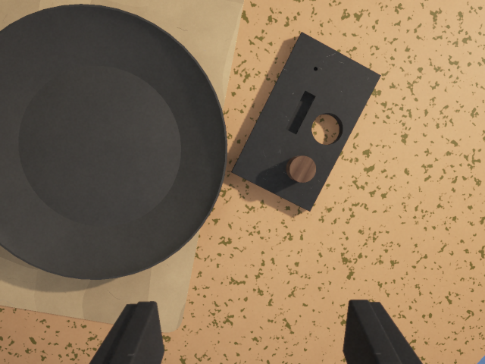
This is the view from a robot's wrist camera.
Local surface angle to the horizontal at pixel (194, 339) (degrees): 0
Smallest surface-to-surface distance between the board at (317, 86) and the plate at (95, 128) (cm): 1.7
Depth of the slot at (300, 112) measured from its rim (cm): 0.8
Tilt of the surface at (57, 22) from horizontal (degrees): 28
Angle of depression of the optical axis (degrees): 85
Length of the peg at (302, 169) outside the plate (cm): 2.0
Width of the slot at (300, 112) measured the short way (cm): 1.3
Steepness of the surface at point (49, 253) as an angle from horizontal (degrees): 26
